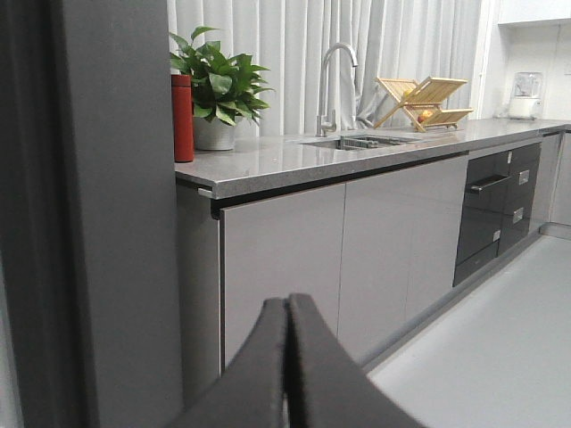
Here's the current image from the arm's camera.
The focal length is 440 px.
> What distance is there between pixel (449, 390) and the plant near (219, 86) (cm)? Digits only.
141
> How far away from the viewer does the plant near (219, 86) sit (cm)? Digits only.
115
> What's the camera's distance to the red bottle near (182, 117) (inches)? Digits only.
43
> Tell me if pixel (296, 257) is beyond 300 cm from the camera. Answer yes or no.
no
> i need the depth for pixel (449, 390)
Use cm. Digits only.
170
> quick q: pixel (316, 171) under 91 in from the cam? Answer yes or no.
yes
